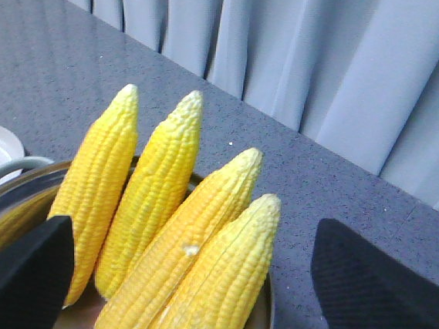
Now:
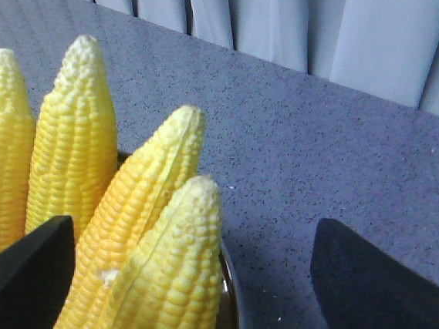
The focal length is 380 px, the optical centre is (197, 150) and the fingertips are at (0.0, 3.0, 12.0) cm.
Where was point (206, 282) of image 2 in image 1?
[266, 256]
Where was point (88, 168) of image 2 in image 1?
[179, 177]
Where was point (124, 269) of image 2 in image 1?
[216, 243]
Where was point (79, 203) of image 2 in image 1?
[166, 200]
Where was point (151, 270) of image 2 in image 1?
[238, 243]
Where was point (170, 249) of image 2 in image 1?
[251, 233]
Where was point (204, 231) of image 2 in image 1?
[271, 226]
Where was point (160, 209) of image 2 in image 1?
[230, 212]
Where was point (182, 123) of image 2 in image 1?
[251, 159]
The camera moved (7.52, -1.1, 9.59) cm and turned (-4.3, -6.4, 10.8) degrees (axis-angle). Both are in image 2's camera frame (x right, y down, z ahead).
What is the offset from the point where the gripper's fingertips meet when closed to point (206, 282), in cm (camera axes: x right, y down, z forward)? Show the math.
Match in image 1: (266, 256)
Lens distortion: small
Without the rotation = (266, 256) rotated by (4.3, 6.4, -10.8) degrees = (326, 210)
Disparity in x = 326 - 206 = 120 px
Pixels from centre = 326 - 197 = 129 px
Depth = (focal length * move right - pixels from centre * move ahead) / disparity = (380 * 7.52 - 129 * 9.59) / 120 = (2857.6 - 1237.11) / 120 = 1620.49 / 120 = 13.5 cm
Right of the camera = (x - centre x) * depth / focal length = (206 - 197) * 13.5 / 380 = 0.3 cm
Down from the camera = (y - centre y) * depth / focal length = (282 - 150) * 13.5 / 380 = 4.7 cm
Offset = (right, down, depth) - fingertips = (0.3, 4.7, 13.5) - (0.0, 3.0, 12.0) = (0.3, 1.7, 1.5) cm
Between the fingers? no
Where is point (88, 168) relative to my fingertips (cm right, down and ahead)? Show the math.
Match in image 1: (179, 177)
Lens distortion: small
Without the rotation = (179, 177) rotated by (4.3, 6.4, -10.8) degrees = (224, 147)
Disparity in x = 224 - 88 = 136 px
Pixels from centre = 224 - 197 = 27 px
Depth = (focal length * move right - pixels from centre * move ahead) / disparity = (380 * 7.52 - 27 * 9.59) / 136 = (2857.6 - 258.93) / 136 = 2598.67 / 136 = 19.1 cm
Right of the camera = (x - centre x) * depth / focal length = (88 - 197) * 19.1 / 380 = -5.5 cm
Down from the camera = (y - centre y) * depth / focal length = (168 - 150) * 19.1 / 380 = 0.9 cm
Offset = (right, down, depth) - fingertips = (-5.5, 0.9, 19.1) - (0.0, 3.0, 12.0) = (-5.5, -2.1, 7.1) cm
Between the fingers? no
